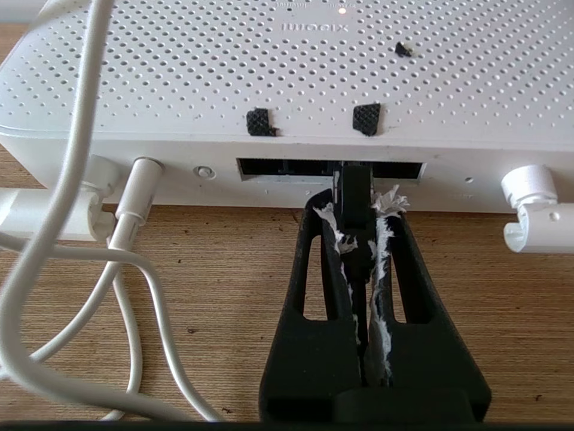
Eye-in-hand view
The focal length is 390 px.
Tell me how far into the scene pixel <304, 176> sits, measured from the camera. No need to be exact.
=> 12 cm
What's the camera depth reading for pixel <529, 191>? No need to be exact.
=> 10 cm
How far from the camera would you say pixel <527, 376> is? No need to be exact.
=> 11 cm
what is distance between pixel <529, 191> and pixel <463, 310>
No need to be exact.
=> 4 cm
